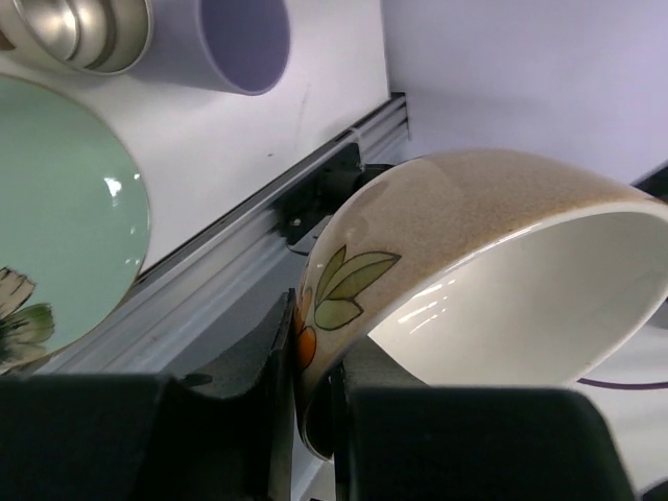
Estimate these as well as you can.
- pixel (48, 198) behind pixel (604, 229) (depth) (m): 0.18
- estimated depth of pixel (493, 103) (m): 0.68
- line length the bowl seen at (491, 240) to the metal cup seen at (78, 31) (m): 0.35
